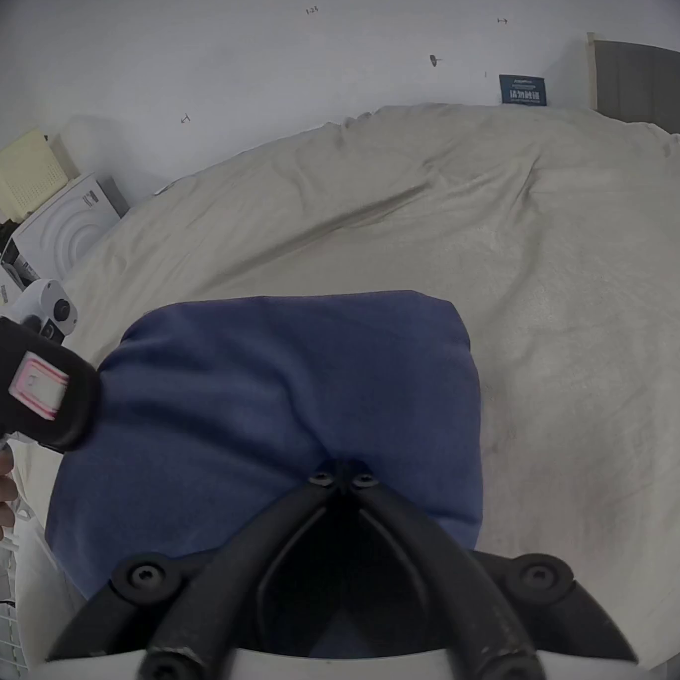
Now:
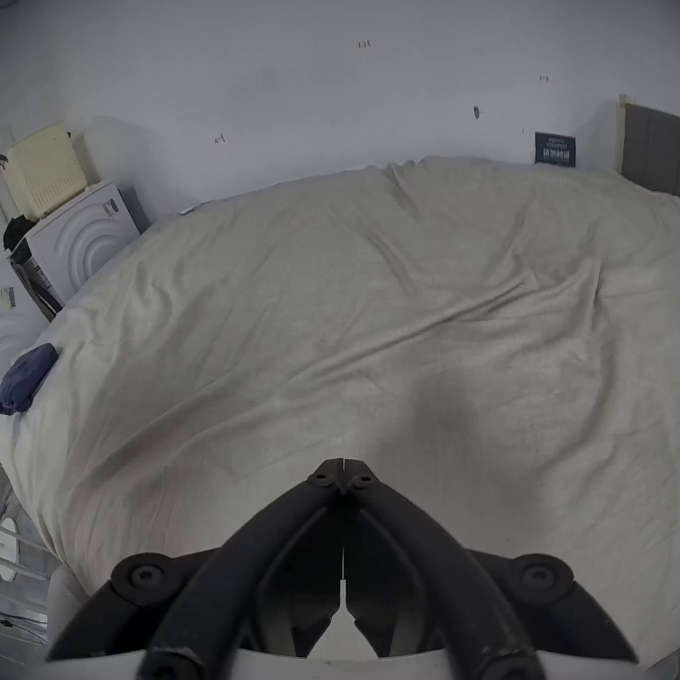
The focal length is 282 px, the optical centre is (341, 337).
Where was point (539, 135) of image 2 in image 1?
[504, 77]
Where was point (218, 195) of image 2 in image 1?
[190, 172]
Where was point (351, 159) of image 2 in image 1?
[312, 120]
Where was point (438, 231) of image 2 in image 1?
[360, 161]
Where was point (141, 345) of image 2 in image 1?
[97, 304]
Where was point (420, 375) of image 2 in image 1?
[292, 279]
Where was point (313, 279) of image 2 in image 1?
[232, 220]
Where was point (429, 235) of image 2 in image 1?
[349, 166]
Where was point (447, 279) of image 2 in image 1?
[349, 195]
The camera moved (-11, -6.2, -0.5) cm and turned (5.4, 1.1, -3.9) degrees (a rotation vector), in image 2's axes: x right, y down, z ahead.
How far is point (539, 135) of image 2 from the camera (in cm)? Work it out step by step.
In image 1: (504, 77)
Lens distortion: too large to triangulate
Depth: about 66.5 cm
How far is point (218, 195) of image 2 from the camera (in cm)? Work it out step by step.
In image 1: (190, 172)
Lens distortion: too large to triangulate
Depth: about 109.3 cm
